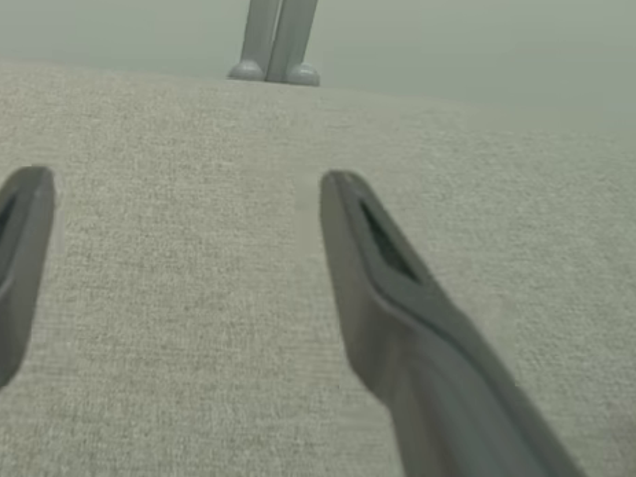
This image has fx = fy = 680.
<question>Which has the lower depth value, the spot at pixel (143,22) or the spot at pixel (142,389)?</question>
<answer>the spot at pixel (142,389)</answer>
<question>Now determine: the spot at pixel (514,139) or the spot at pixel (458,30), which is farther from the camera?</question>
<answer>the spot at pixel (458,30)</answer>
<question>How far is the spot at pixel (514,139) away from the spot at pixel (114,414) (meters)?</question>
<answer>about 0.298 m</answer>
